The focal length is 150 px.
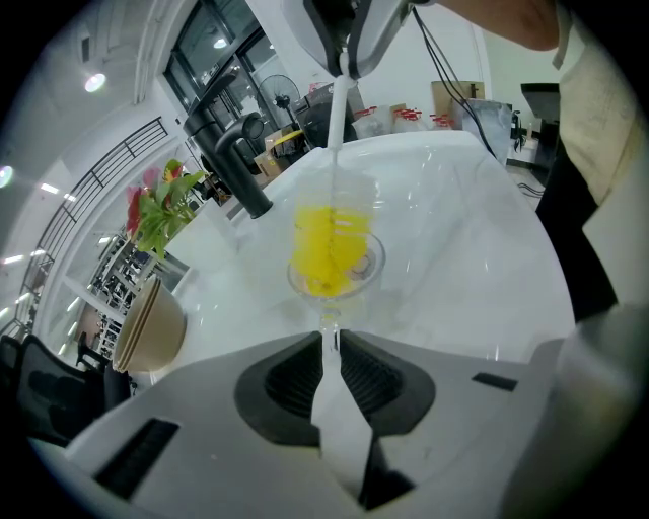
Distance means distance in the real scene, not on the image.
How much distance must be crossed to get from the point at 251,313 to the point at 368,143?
0.40 metres

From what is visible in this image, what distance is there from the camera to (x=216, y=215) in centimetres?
15.8

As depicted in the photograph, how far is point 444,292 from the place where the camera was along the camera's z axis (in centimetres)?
7.5

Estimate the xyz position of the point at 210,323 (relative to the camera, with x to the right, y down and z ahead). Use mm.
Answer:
(-117, 67, 124)

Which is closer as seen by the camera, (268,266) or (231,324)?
(231,324)

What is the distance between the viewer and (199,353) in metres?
0.10

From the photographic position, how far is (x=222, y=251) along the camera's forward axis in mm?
168

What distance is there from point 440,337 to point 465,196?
0.437 ft

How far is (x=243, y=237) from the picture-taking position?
20.6cm

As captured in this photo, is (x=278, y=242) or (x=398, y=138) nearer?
(x=278, y=242)

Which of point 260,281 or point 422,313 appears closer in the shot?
point 422,313

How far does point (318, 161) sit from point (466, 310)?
37.0 cm

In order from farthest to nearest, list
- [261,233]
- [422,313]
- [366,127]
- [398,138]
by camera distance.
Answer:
[366,127], [398,138], [261,233], [422,313]

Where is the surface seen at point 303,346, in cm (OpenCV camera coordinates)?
(-1.4, 5.2, 8.1)

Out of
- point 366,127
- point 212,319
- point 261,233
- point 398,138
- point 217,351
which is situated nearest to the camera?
point 217,351

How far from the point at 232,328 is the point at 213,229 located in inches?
4.28

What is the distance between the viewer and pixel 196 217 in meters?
0.13

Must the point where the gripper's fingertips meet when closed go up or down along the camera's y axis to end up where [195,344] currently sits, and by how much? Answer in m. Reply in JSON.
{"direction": "down", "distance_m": 0.033}

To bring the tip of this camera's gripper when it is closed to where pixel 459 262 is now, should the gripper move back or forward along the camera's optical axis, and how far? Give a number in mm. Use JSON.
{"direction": "back", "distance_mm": 29}

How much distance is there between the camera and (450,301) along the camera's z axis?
0.231 ft

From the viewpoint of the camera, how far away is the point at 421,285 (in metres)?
0.08

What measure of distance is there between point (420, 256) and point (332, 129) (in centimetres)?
10.3

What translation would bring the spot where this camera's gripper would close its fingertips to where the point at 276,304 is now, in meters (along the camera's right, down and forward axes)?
(-0.049, -0.016, 0.005)

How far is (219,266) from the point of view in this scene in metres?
0.18

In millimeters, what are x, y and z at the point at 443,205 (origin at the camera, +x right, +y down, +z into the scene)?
(105, -47, 116)

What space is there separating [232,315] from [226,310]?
0.01 m

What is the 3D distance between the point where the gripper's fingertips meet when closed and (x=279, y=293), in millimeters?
55
